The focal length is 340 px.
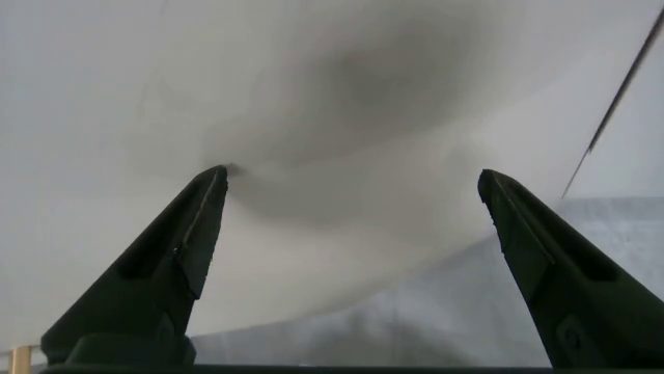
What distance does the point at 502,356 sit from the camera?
0.541m

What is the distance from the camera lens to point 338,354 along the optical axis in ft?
2.231

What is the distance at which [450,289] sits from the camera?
1.974ft

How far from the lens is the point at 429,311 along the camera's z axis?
24.08 inches

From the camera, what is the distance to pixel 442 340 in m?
0.590

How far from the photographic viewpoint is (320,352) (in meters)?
0.702
